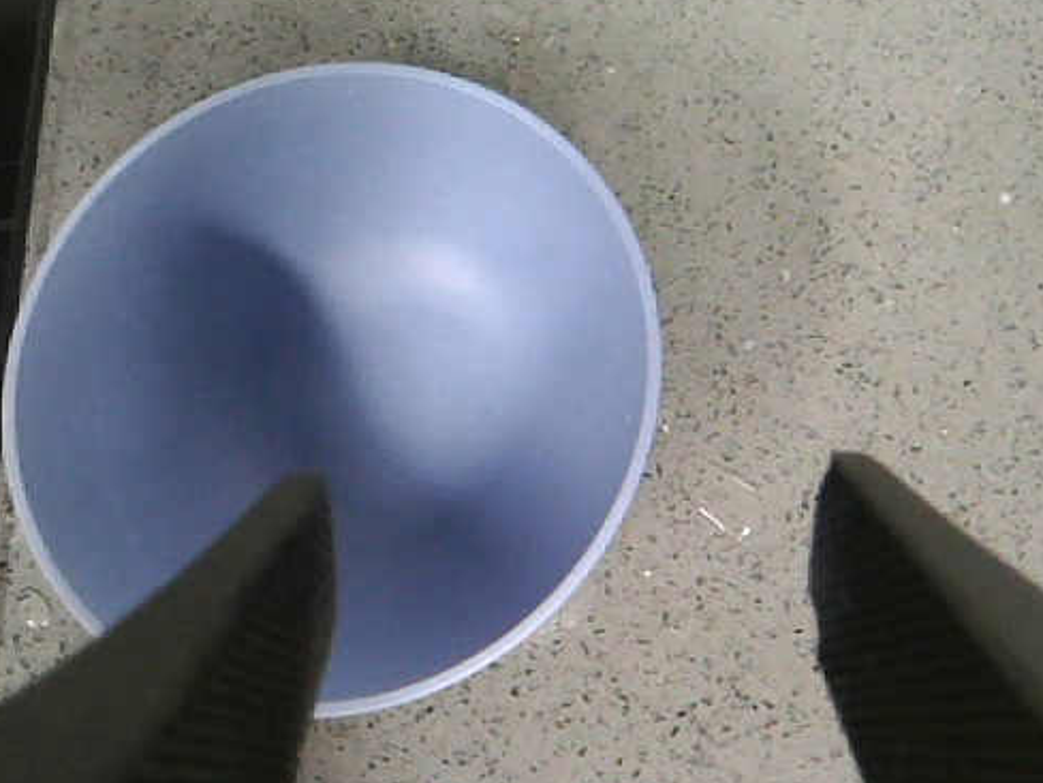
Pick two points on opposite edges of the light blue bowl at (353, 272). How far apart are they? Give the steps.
True span ≈ 14.8 cm
Opposite edges: (42, 266), (634, 489)
Apparent span = √((634 - 42)² + (489 - 266)²) = 633 px
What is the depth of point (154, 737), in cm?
6.8
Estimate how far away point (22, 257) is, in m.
0.324
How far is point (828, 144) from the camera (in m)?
0.325
